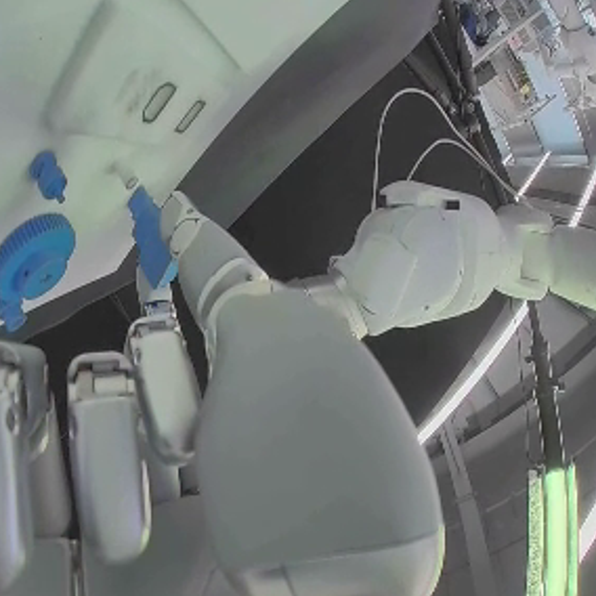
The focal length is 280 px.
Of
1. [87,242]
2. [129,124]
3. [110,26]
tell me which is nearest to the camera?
[110,26]

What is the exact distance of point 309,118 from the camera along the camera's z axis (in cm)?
43.5

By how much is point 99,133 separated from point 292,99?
256 millimetres

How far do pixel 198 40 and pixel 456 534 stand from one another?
10.526 ft

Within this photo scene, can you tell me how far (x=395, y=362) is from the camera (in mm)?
1205

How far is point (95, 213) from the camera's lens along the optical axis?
170mm

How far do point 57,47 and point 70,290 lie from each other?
0.233m

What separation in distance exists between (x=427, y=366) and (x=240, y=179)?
113.1 centimetres

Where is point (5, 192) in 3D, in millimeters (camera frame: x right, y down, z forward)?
(-133, -45, 81)

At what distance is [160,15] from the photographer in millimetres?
89

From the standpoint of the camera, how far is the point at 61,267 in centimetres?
14.1

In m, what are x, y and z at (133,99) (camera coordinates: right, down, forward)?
(-0.077, -0.082, 0.112)

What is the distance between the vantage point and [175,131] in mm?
166

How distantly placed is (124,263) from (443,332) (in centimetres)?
129.3

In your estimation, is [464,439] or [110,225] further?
[464,439]

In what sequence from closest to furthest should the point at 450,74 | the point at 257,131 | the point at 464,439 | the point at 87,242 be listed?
the point at 87,242 < the point at 257,131 < the point at 450,74 < the point at 464,439

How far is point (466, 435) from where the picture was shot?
2820 millimetres

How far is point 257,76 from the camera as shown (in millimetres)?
203

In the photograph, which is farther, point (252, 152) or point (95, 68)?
point (252, 152)

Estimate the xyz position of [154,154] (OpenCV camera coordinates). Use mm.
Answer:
(-100, -87, 179)

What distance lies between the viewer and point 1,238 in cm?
9.5

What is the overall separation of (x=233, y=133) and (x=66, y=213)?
0.179 m

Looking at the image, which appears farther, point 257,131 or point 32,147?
point 257,131
